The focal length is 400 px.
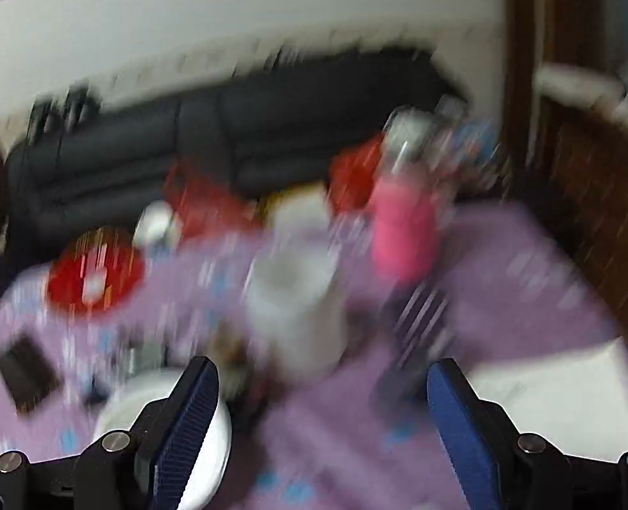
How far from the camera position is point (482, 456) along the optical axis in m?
0.071

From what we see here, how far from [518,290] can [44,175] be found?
5.119 feet

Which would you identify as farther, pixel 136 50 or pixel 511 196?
pixel 136 50

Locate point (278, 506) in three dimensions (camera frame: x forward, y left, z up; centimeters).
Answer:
(27.6, 3.0, -20.7)

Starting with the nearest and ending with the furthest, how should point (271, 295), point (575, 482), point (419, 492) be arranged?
point (575, 482), point (419, 492), point (271, 295)

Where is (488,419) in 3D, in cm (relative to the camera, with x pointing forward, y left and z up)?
(8.1, -4.1, -3.9)

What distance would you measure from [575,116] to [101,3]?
1727mm

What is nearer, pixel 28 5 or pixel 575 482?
pixel 575 482

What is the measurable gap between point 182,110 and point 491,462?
140.1 cm

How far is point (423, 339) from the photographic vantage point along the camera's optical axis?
311mm

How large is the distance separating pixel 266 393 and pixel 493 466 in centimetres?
33.2

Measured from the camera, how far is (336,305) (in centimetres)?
36.4

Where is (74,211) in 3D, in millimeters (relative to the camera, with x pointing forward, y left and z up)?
(1272, 896, 166)

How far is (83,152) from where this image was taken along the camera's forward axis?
1.231 metres

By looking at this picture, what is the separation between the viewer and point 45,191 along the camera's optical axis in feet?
4.141

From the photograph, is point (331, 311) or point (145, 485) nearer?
point (145, 485)

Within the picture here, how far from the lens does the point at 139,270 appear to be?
55.6 centimetres

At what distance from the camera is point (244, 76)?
131.0 centimetres

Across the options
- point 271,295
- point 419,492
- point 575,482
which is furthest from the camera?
point 271,295

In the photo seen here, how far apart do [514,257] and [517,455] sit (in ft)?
1.567

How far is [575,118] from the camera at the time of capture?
3.074 feet

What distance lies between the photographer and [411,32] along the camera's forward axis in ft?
4.526

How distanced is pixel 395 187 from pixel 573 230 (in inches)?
35.81
